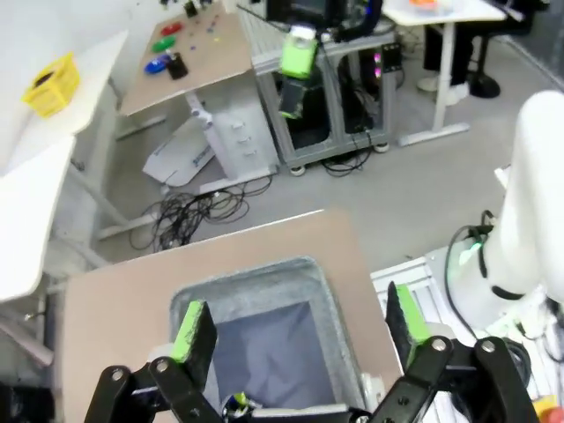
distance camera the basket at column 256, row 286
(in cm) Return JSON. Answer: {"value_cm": 46.8}
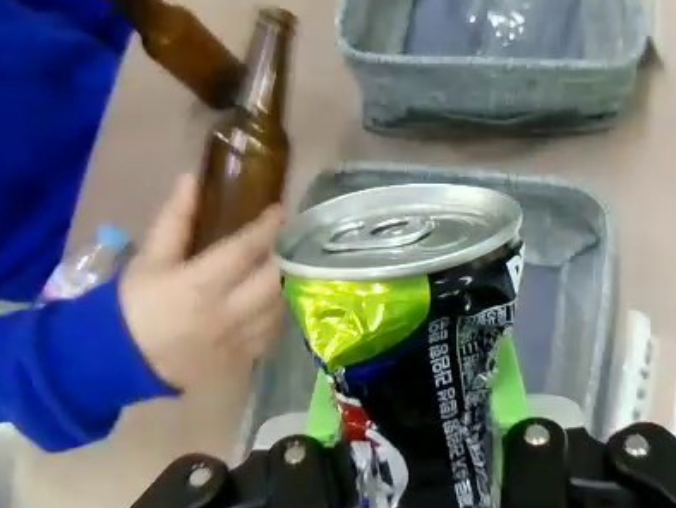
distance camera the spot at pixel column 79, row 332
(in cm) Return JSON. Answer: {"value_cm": 36.1}
